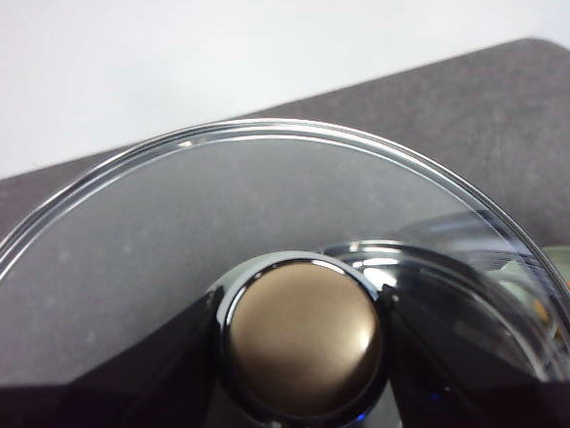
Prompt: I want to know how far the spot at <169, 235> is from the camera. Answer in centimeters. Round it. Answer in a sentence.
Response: It's about 52cm away.

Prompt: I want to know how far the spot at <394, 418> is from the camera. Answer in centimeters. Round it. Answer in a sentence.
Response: It's about 14cm away.

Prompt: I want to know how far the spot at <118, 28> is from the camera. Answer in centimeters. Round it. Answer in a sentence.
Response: It's about 63cm away.

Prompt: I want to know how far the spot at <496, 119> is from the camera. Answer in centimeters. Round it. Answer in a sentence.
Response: It's about 73cm away.

